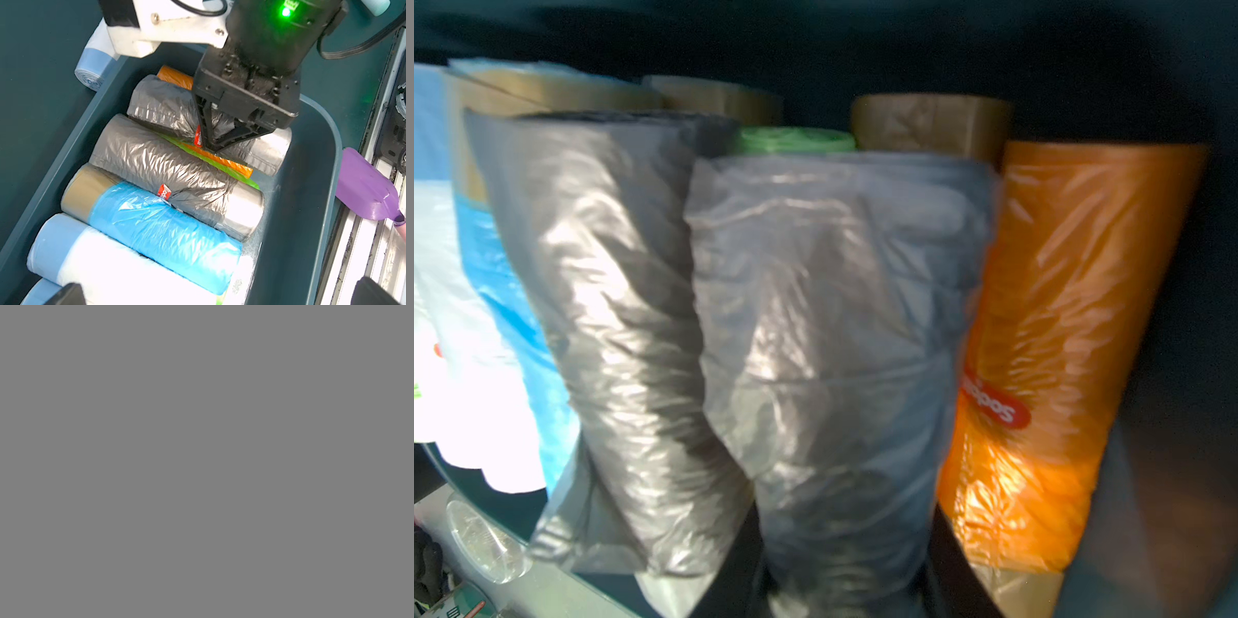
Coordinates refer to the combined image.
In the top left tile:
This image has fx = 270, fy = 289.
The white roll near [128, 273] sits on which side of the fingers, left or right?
left
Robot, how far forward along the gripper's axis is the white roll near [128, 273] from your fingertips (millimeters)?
76 millimeters
